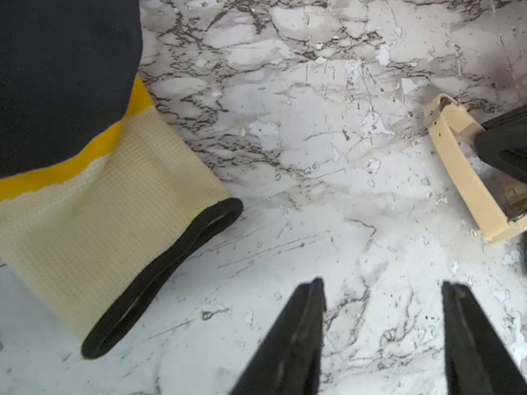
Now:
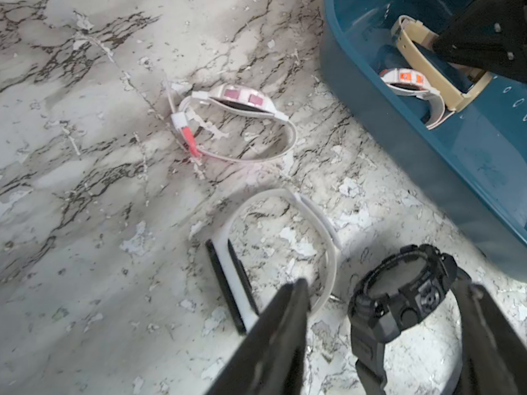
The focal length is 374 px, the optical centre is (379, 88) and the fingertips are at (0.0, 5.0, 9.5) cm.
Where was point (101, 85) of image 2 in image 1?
[483, 31]
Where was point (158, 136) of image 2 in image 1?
[509, 91]
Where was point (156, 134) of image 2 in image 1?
[508, 89]
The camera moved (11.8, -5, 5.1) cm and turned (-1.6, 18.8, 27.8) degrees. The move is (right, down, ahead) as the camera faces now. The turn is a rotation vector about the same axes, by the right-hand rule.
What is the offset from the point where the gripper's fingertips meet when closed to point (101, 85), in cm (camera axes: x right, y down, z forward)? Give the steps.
Match in image 1: (483, 31)
Lens distortion: small
Without the rotation = (483, 31) rotated by (1.6, -18.8, -27.8) degrees = (322, 10)
Parallax in x = 322 - 101 = 221 px
Pixels from centre = 322 - 379 = -57 px
Depth = (focal length * move right - pixels from centre * move ahead) / parallax = (374 * 11.8 - (-57) * 5.1) / 221 = (4413.2 - (-290.7)) / 221 = 4703.9 / 221 = 21.3 cm
Right of the camera = (x - centre x) * depth / focal length = (101 - 379) * 21.3 / 374 = -15.8 cm
Down from the camera = (y - centre y) * depth / focal length = (85 - 88) * 21.3 / 374 = -0.2 cm
From the fingertips = (right, down, depth) - fingertips = (-15.8, -0.2, 21.3) - (0.0, 5.0, 9.5) = (-15.8, -5.2, 11.8) cm
Between the fingers? no
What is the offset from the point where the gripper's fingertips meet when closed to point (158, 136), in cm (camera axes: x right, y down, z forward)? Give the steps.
Match in image 1: (509, 91)
Lens distortion: small
Without the rotation = (509, 91) rotated by (1.6, -18.8, -27.8) degrees = (371, 52)
Parallax in x = 371 - 158 = 213 px
Pixels from centre = 371 - 379 = -8 px
Depth = (focal length * move right - pixels from centre * move ahead) / parallax = (374 * 11.8 - (-8) * 5.1) / 213 = (4413.2 - (-40.8)) / 213 = 4454 / 213 = 20.9 cm
Right of the camera ≈ -12.4 cm
Down from the camera ≈ 2.5 cm
From the fingertips = (right, down, depth) - fingertips = (-12.4, 2.5, 20.9) - (0.0, 5.0, 9.5) = (-12.4, -2.5, 11.4) cm
Between the fingers? no
